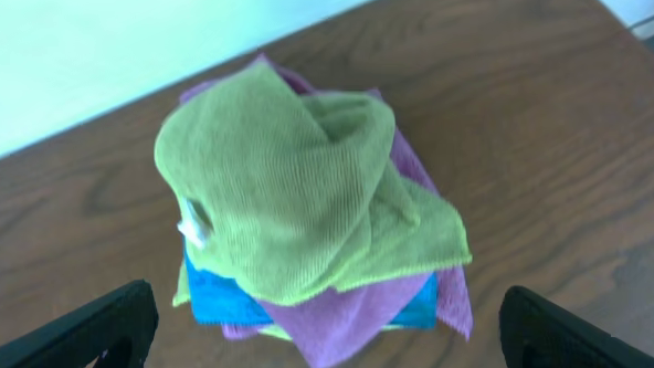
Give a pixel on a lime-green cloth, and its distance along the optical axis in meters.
(295, 182), 0.191 metres
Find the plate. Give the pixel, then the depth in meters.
Not in view
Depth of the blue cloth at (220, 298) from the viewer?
About 0.264 metres
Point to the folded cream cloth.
Not in this picture
